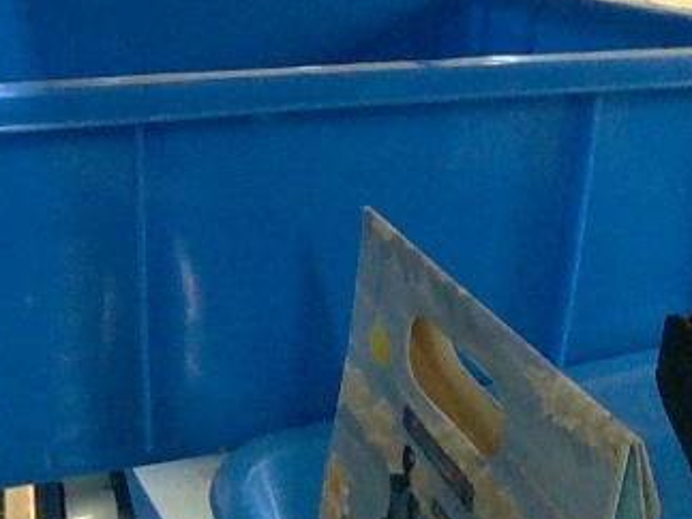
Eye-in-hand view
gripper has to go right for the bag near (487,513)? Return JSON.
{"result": true}
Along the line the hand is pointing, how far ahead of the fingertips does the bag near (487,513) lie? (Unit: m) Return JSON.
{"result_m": 0.054}
